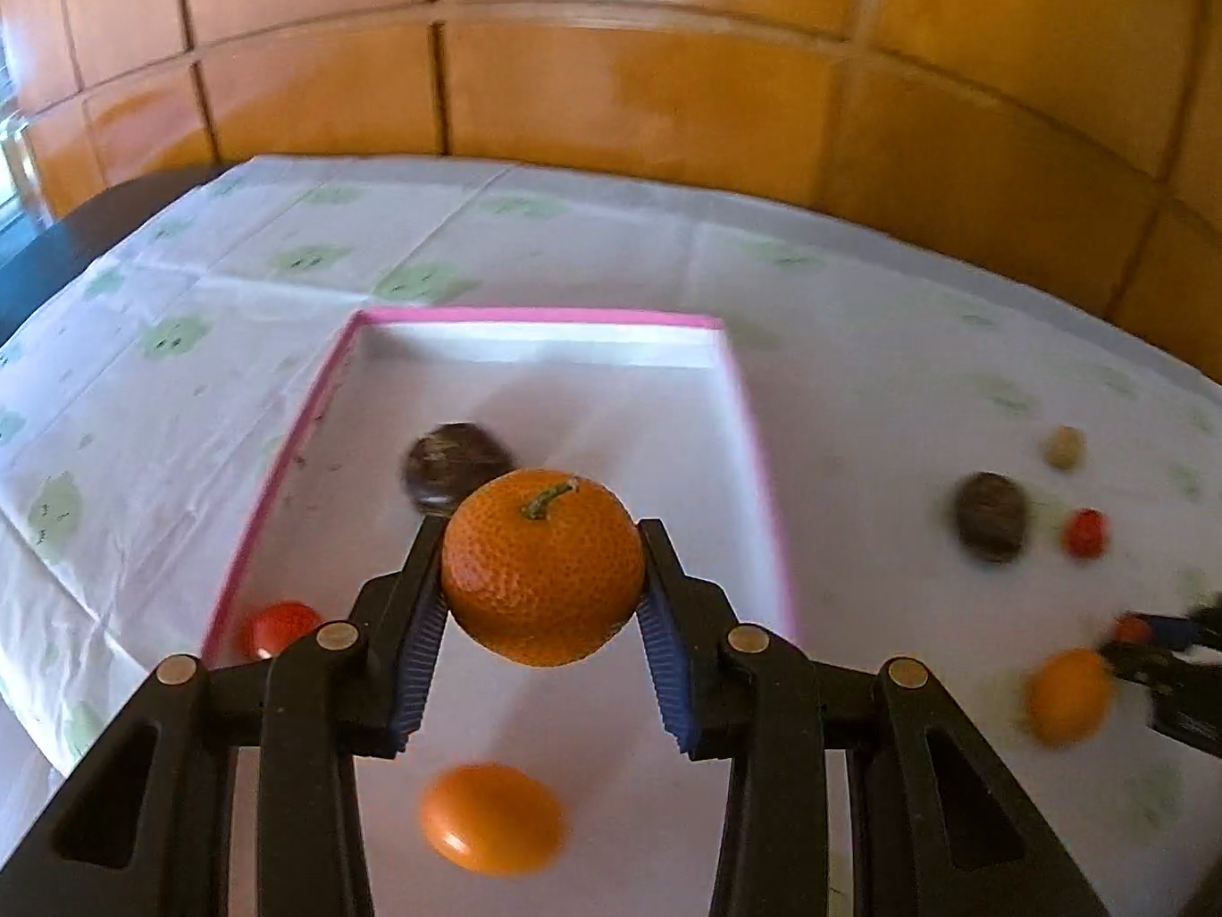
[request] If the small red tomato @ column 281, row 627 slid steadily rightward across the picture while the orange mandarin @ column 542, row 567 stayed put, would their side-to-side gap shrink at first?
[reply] yes
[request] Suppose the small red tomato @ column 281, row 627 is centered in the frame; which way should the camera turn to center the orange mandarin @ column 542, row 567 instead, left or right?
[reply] right
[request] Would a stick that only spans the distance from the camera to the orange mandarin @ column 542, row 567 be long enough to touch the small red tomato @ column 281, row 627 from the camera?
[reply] no
